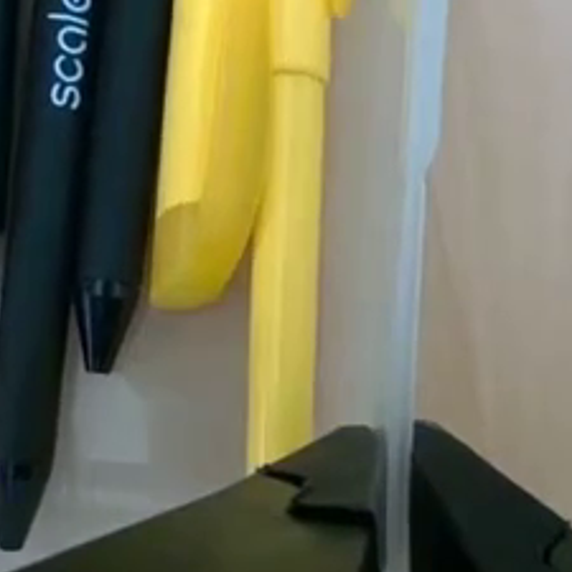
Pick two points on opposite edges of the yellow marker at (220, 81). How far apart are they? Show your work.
Physical size ≈ 1.4 cm
Edges: (169, 77), (265, 85)
Apparent size = √((265 - 169)² + (85 - 77)²) = 96 px
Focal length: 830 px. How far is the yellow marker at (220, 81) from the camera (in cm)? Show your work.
Depth = focal length · physical size / apparent size = 830 · 1.4 / 96 = 12.1 cm
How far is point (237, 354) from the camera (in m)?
0.129
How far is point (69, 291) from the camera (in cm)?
12.4
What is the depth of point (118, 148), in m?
0.120
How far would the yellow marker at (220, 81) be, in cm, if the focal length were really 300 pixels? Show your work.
Depth = focal length · physical size / apparent size = 300 · 1.4 / 96 = 4.4 cm
